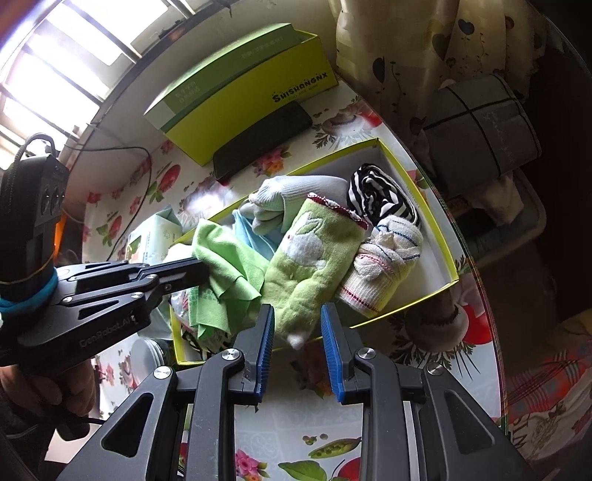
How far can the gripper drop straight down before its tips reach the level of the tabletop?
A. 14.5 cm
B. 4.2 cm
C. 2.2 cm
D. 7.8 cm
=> D.
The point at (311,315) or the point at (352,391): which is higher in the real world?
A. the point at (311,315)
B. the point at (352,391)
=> B.
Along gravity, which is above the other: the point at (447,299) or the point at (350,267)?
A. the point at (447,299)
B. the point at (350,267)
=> B.
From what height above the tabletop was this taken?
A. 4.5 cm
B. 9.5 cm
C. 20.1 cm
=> C.
